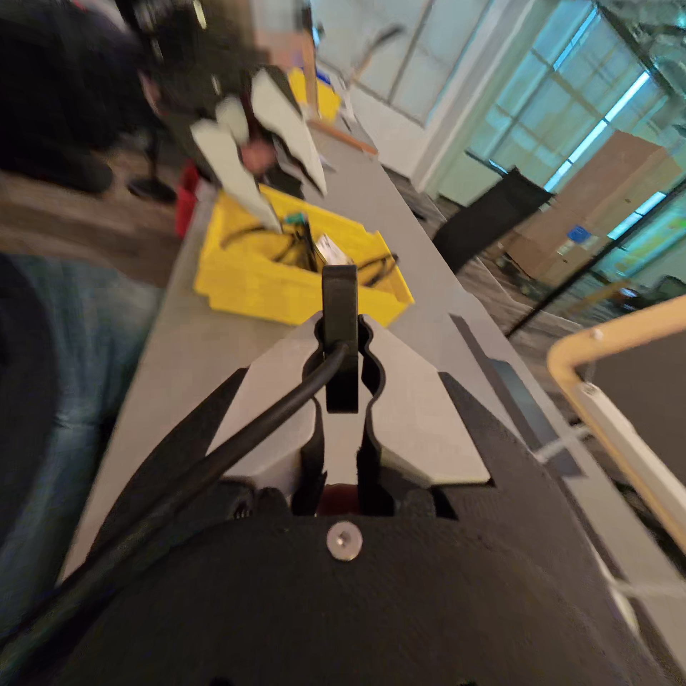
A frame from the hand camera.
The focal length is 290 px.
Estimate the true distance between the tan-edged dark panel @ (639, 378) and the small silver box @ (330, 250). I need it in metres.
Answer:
Estimated: 0.460 metres.
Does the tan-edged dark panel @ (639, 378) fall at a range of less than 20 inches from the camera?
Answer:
yes
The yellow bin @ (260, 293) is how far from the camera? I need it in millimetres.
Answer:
The depth is 382 millimetres.
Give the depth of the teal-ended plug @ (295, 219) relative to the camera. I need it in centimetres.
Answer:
I'd say 49.5 centimetres.
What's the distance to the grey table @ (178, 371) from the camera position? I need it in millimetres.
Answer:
316 millimetres or so.
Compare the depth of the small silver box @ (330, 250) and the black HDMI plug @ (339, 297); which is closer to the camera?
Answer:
The black HDMI plug sits closer.
